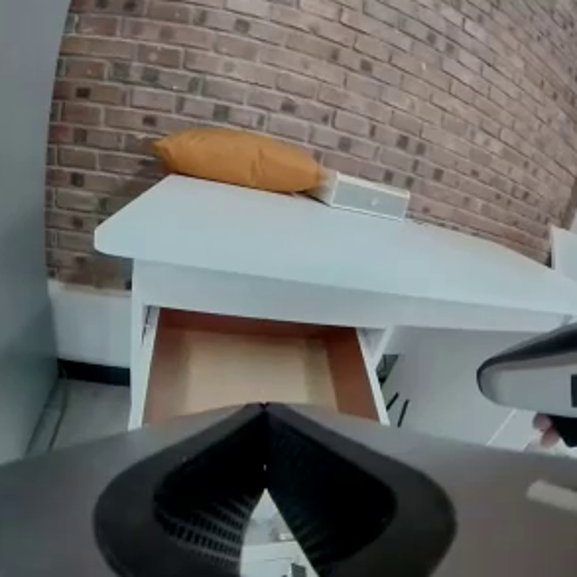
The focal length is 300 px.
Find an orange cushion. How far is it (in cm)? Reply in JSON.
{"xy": [221, 156], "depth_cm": 61.2}
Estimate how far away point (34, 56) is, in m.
0.441
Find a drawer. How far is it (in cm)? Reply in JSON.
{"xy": [207, 361], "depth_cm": 42.4}
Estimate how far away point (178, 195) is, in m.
0.426
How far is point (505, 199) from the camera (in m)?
1.032
